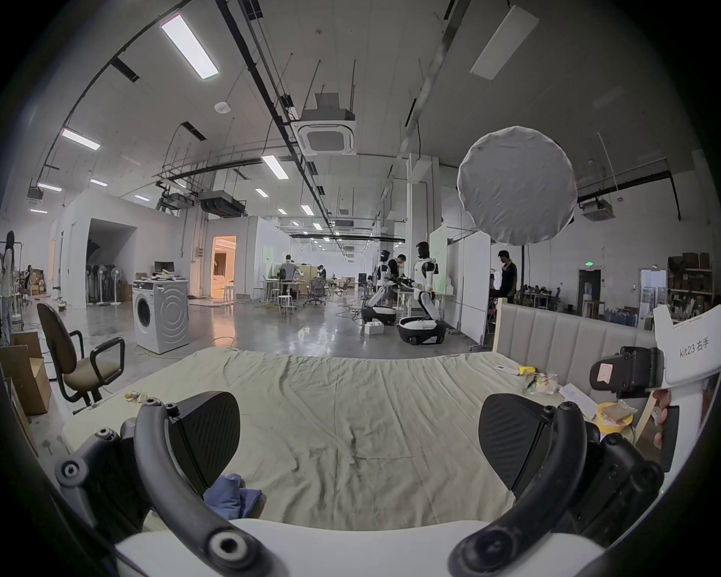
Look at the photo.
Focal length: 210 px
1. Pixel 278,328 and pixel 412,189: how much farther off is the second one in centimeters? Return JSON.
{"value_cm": 228}
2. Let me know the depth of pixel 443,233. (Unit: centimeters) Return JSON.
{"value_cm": 416}
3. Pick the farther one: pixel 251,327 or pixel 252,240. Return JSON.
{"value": "pixel 252,240"}
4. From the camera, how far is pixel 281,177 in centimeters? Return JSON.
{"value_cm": 456}
